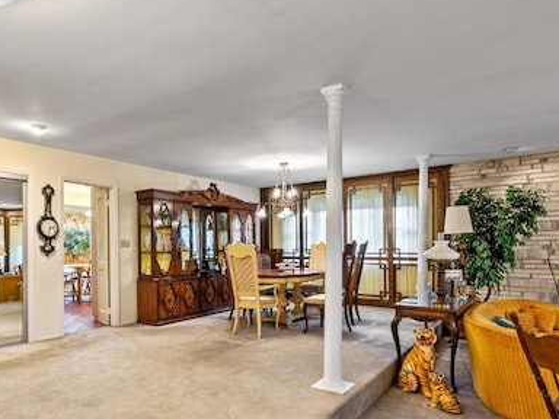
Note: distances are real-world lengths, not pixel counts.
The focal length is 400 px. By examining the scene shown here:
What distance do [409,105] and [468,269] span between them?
240 cm

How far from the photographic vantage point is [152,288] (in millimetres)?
5592

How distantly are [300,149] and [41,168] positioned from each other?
10.8 feet

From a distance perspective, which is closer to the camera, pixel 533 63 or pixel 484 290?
pixel 533 63

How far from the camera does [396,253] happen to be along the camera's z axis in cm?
729

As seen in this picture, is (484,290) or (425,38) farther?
(484,290)

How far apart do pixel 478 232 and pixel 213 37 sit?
13.3 ft

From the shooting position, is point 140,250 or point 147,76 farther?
point 140,250

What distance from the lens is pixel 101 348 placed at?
4.15 metres

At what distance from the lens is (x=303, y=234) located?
8.32m

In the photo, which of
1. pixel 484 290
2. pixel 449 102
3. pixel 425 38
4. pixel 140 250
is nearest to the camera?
pixel 425 38

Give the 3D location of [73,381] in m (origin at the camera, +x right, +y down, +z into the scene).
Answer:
(-1.74, 1.45, 3.07)

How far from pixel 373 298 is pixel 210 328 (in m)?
3.39

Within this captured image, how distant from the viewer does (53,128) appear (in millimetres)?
4068

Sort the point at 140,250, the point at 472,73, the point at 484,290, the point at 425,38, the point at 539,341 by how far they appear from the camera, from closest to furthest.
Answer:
the point at 539,341 < the point at 425,38 < the point at 472,73 < the point at 140,250 < the point at 484,290

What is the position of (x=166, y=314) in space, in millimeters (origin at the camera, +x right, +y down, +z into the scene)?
(-1687, 1566, 5645)

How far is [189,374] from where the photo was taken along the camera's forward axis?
333cm

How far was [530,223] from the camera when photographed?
16.9ft

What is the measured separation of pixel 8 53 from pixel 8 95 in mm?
797

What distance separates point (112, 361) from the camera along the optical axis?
145 inches

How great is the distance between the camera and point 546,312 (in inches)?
162

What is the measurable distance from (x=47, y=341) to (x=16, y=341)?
336 millimetres

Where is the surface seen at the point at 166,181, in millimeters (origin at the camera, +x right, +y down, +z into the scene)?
(-1920, -460, 6569)
